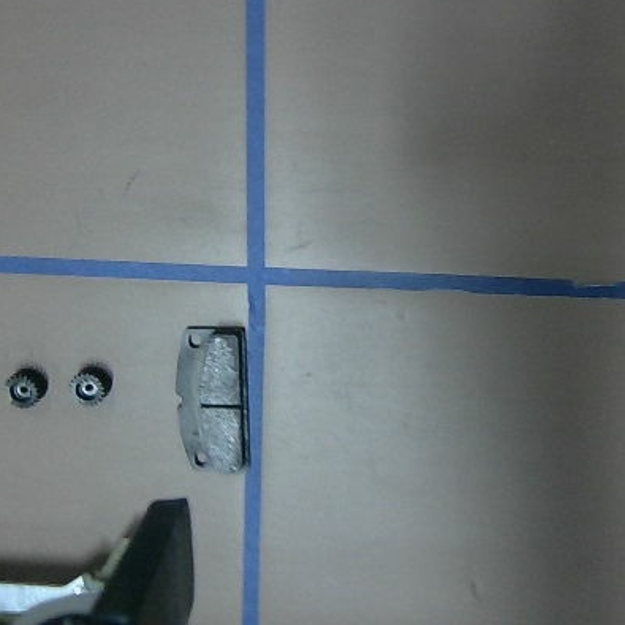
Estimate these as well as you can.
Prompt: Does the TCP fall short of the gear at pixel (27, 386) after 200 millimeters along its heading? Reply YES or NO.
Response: YES

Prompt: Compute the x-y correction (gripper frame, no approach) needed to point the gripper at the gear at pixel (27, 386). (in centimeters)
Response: 21.1 centimeters to the left, 5.7 centimeters down

